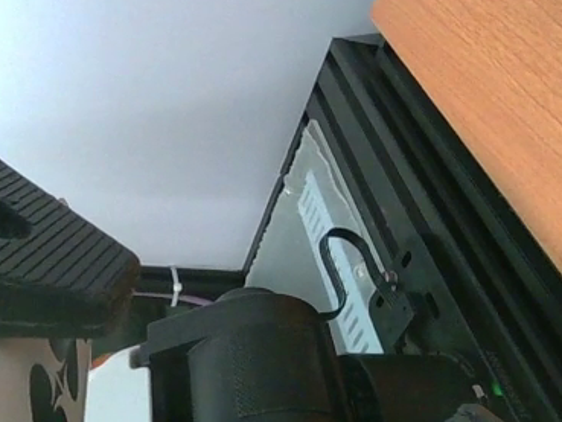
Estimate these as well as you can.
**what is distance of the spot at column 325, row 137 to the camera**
It's about 48.1 cm away.

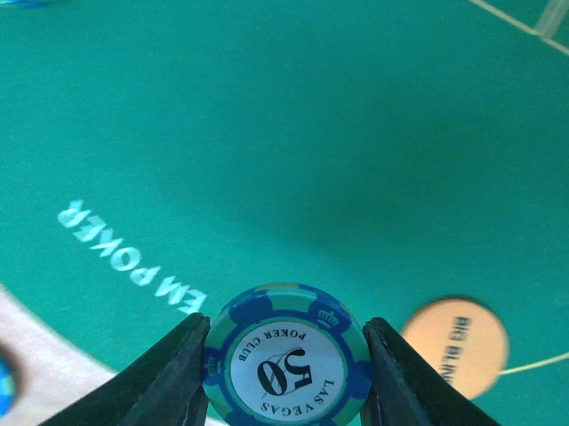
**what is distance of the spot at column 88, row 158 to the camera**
It's about 14.6 cm away.

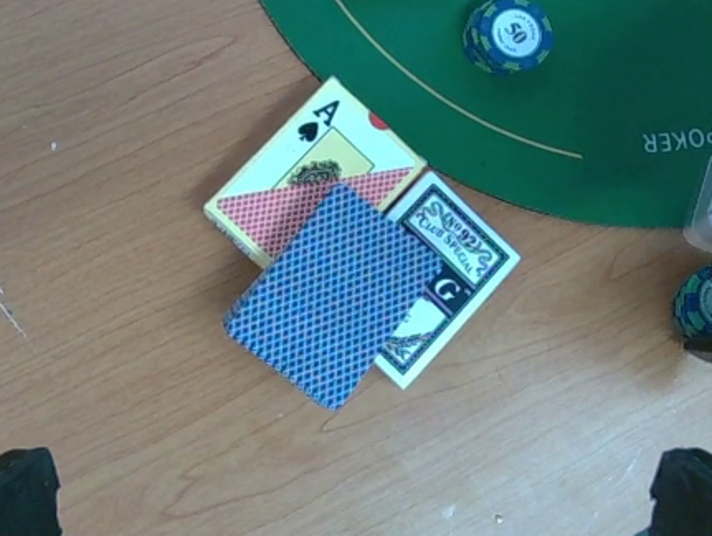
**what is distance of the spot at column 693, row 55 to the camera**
It's about 36.9 cm away.

